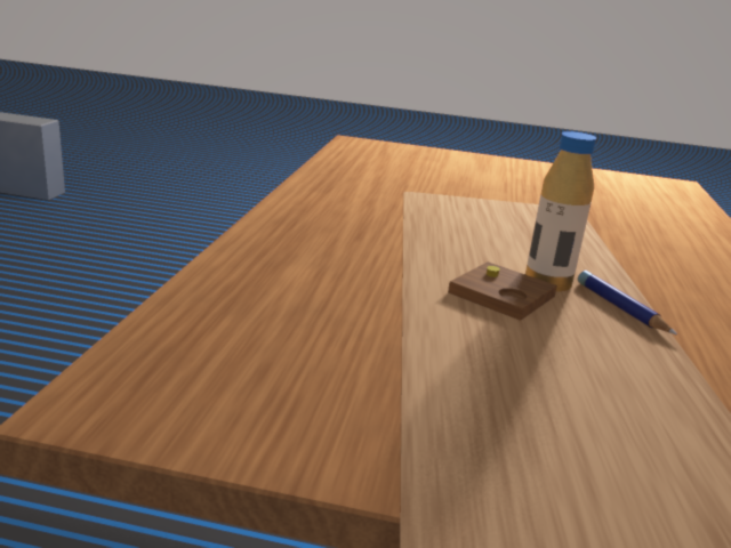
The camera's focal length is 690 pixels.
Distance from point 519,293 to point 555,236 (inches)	2.5
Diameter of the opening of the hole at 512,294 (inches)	1.0
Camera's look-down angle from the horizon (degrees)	24
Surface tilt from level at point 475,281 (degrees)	0
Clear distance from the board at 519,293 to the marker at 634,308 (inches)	1.6
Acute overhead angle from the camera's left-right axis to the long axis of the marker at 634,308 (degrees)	66
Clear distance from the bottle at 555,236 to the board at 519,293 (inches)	0.2
